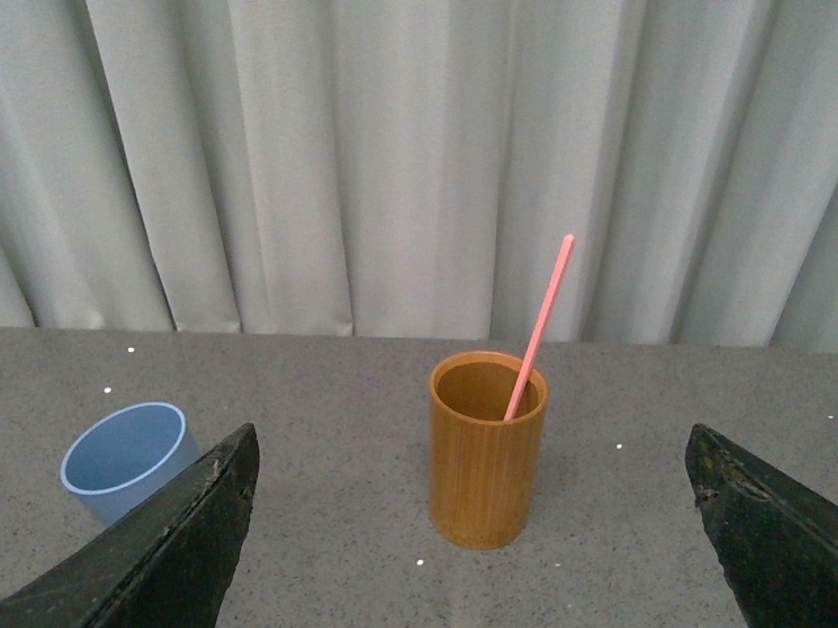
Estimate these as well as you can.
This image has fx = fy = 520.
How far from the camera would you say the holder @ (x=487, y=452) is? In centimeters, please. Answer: Roughly 34.3 centimeters.
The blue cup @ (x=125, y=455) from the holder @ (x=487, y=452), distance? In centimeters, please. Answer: Roughly 26.3 centimeters.
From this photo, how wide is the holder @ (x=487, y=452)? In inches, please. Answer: Roughly 3.0 inches.
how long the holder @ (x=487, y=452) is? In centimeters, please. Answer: Roughly 14.8 centimeters.
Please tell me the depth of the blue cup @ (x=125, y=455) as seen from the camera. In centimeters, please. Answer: Roughly 37.8 centimeters.
